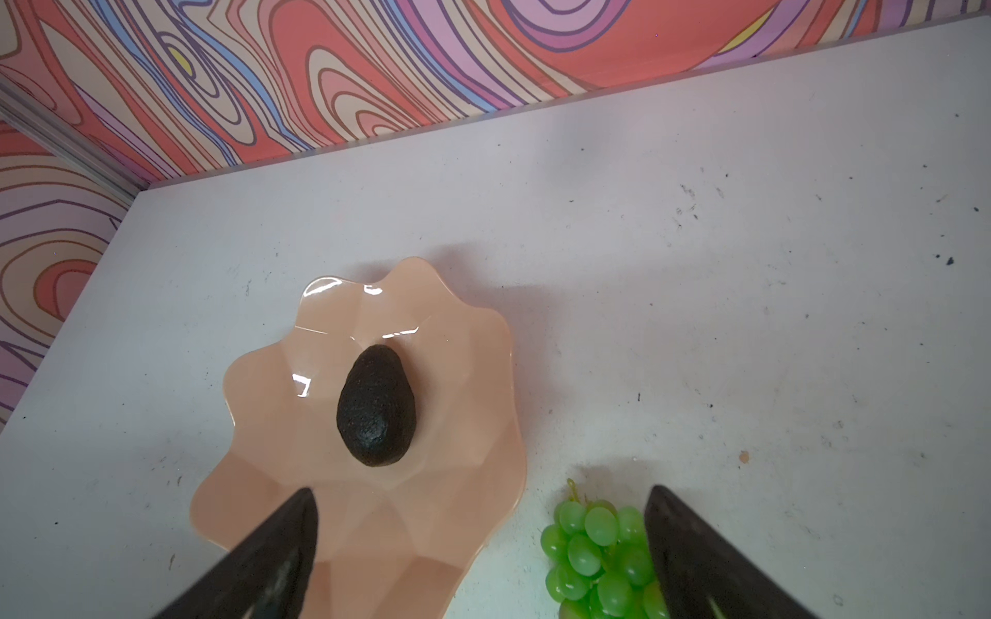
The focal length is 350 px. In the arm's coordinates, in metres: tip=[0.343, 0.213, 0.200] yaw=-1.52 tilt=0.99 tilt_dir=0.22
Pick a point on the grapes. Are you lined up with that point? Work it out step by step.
Grapes: pixel (591, 551)
Going straight down, the gripper lands at: (541, 508)
Error right in the picture ≈ 0.031 m
Error up in the picture ≈ -0.021 m
Picture right, in the arm's axes = (cos(yaw), sin(yaw)) = (cos(-1.52), sin(-1.52)) = (0.051, -0.999)
Picture up, in the arm's axes = (-sin(yaw), cos(yaw)) = (0.999, 0.051)
Move = error right × picture right + error up × picture up = 0.031 × (0.051, -0.999) + (-0.021) × (0.999, 0.051) = (-0.019, -0.032) m
Goal = tip + move = (0.343, 0.213) + (-0.019, -0.032) = (0.324, 0.181) m
Distance to move = √((-0.019)² + (-0.032)²) = 0.037 m
Lined up (within 0.02 m)? 0.037 ≥ 0.02, so no
